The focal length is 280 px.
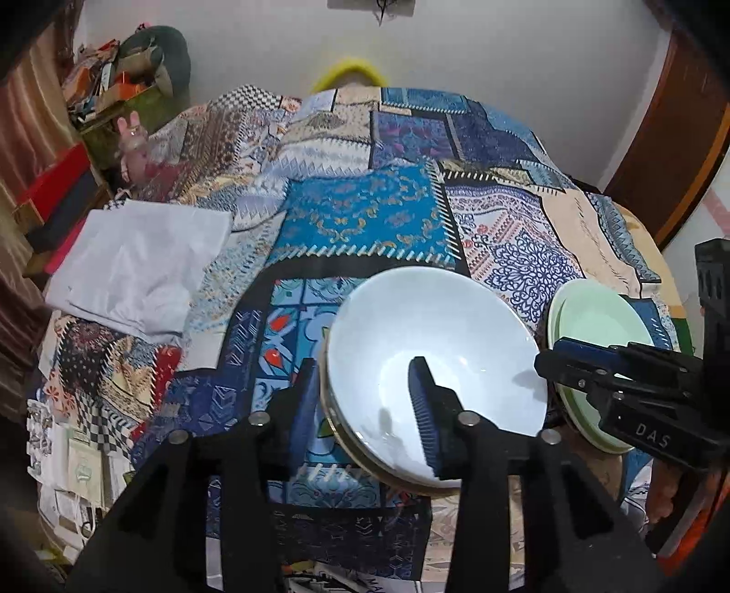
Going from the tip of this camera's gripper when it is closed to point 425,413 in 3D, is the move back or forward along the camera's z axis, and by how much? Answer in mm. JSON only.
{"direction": "back", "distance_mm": 43}

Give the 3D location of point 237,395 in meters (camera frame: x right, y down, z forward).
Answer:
(-0.100, 0.078, 0.191)

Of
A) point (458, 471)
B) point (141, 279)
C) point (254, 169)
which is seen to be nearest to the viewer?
point (458, 471)

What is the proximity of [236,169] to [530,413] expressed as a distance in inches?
30.52

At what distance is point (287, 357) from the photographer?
0.695ft

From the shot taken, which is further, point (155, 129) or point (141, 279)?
point (155, 129)

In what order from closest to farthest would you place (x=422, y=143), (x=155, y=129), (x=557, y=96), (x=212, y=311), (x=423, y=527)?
1. (x=423, y=527)
2. (x=212, y=311)
3. (x=422, y=143)
4. (x=155, y=129)
5. (x=557, y=96)

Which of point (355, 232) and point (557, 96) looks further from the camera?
point (557, 96)

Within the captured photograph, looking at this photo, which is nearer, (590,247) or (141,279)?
(590,247)

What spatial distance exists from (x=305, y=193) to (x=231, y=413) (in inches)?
13.22

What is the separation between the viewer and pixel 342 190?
345mm

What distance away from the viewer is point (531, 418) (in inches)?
5.72

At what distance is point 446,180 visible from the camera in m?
0.369

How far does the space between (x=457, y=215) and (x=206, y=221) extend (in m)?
0.422

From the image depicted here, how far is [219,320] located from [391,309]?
16.8cm

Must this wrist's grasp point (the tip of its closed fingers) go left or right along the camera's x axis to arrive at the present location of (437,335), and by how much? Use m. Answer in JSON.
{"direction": "right", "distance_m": 0.051}

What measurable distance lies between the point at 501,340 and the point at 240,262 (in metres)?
0.308

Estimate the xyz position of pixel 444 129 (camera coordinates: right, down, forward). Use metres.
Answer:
(0.202, -0.430, 0.618)

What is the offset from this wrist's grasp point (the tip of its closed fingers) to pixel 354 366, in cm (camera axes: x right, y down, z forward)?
(-0.7, 0.6, 2.7)

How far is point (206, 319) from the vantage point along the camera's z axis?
0.259 m

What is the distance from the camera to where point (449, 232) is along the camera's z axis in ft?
1.018

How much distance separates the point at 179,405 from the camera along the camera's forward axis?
0.189m

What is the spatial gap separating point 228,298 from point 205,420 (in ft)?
0.467

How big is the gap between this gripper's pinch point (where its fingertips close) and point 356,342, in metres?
0.033

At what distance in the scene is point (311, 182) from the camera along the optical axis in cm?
46.0

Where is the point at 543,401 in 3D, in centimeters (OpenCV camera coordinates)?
(11.8, 7.2, 15.1)

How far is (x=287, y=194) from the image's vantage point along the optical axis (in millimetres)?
457
